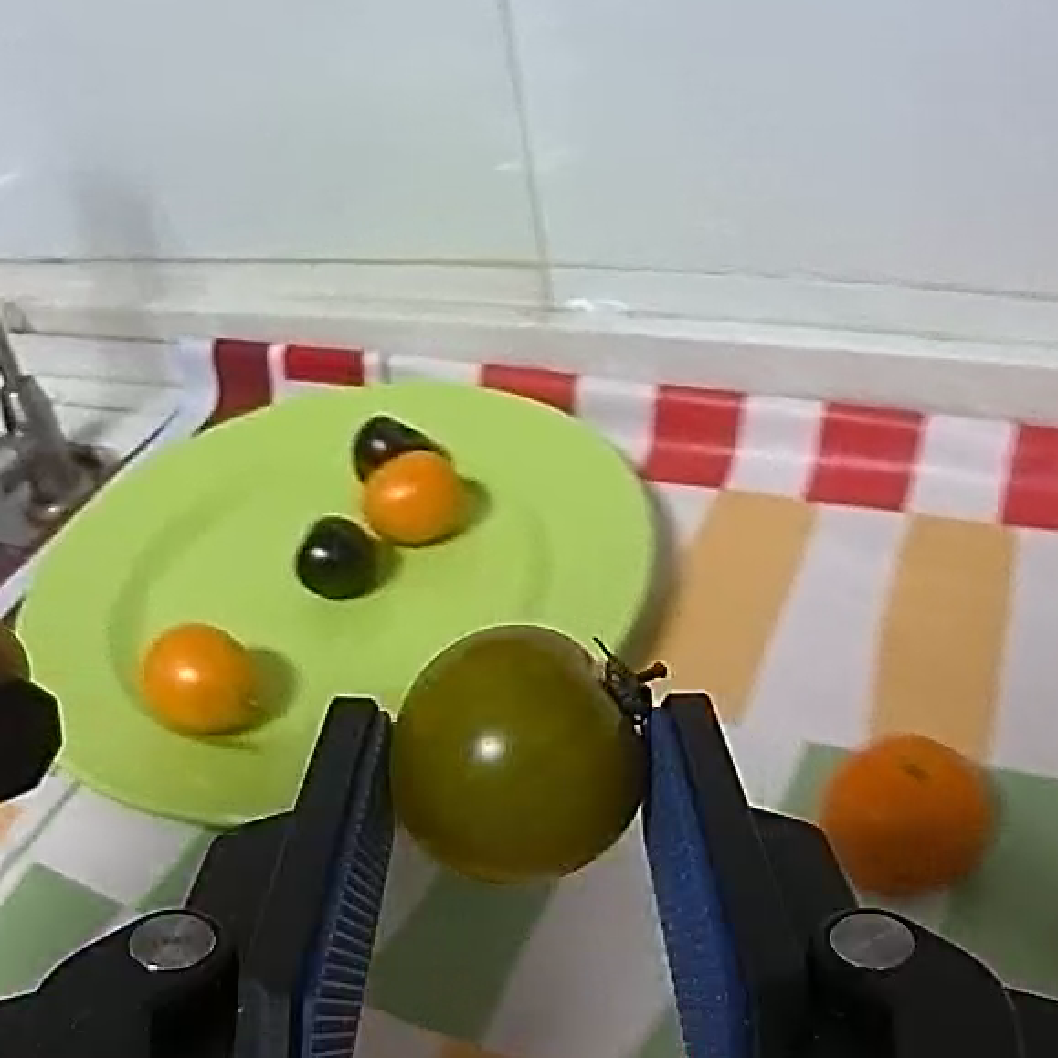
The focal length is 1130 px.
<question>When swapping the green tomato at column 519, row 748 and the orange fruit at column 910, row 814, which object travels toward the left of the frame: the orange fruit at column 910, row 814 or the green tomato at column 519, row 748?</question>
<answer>the orange fruit</answer>
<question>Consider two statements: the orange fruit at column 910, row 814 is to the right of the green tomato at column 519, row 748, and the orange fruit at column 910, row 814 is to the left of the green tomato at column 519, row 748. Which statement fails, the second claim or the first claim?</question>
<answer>the second claim</answer>
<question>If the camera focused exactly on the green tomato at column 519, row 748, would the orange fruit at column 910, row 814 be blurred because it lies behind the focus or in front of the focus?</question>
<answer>behind the focus</answer>
